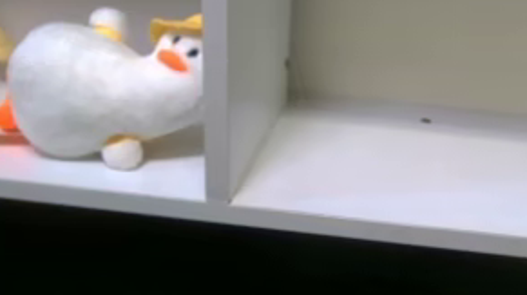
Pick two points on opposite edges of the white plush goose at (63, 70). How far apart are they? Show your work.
Physical size ≈ 7.3 cm
Endpoints: (58, 156), (67, 24)
Apparent size = √((67 − 58)² + (156 − 24)²) = 132 px
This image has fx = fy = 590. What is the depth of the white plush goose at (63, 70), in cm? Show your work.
Depth = focal length × physical size ÷ apparent size = 590 × 7.3 ÷ 132 = 32.6 cm
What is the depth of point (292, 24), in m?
0.461
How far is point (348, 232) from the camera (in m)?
0.307
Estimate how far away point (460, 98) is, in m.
0.484
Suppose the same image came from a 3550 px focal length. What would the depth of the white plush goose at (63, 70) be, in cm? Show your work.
Depth = focal length × physical size ÷ apparent size = 3550 × 7.3 ÷ 132 = 196.3 cm
